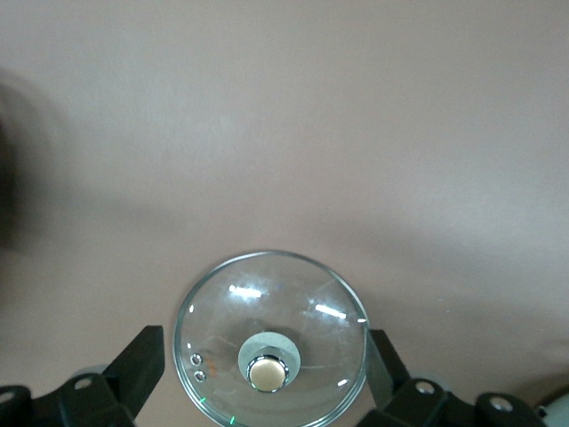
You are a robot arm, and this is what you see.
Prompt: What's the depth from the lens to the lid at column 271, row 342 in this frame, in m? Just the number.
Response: 0.381

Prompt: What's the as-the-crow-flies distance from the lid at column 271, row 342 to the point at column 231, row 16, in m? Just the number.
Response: 0.362

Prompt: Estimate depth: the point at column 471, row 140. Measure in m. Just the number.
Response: 0.392

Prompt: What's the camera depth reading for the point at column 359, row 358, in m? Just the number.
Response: 0.423

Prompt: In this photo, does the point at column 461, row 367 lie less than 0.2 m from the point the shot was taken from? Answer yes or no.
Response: no

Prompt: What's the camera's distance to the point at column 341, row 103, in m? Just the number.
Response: 0.387

